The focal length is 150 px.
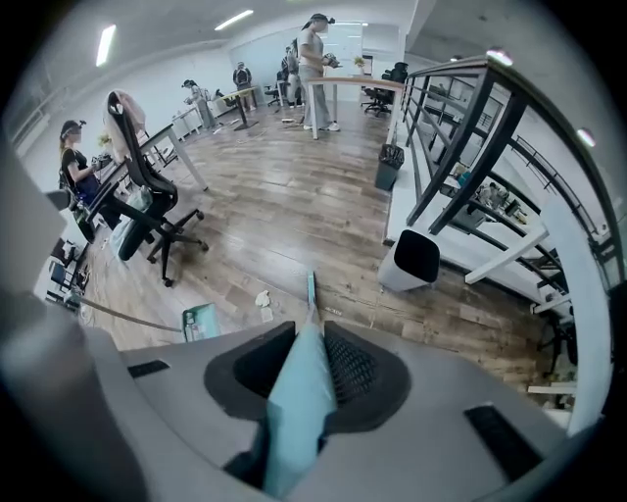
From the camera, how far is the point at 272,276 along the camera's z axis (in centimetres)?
84.0

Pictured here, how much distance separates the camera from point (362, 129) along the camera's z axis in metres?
1.832

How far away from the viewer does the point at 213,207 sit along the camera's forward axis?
1.193 m

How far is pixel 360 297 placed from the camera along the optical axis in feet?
2.464

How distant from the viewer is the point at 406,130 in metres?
1.661

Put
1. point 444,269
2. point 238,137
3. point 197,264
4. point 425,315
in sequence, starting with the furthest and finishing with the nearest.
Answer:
point 238,137 > point 197,264 > point 444,269 > point 425,315

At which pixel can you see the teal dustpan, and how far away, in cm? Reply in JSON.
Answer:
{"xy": [200, 321], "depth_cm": 72.0}

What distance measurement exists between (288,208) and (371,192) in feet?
2.259

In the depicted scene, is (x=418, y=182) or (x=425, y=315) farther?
(x=418, y=182)

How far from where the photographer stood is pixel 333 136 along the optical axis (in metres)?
1.705

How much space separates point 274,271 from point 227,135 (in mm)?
3104

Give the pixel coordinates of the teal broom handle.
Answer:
(299,402)

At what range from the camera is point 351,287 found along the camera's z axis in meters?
0.781

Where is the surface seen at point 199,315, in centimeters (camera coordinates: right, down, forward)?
(-69.2, 39.5, 73.6)

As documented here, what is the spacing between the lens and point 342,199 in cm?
110.0

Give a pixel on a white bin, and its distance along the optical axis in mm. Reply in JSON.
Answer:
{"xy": [411, 260], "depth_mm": 736}

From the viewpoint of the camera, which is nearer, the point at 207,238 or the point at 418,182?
the point at 418,182

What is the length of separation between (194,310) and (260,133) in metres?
2.648

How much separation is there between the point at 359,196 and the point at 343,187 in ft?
0.517

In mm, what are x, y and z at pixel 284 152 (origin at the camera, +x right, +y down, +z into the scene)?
(-329, -1167, 1555)
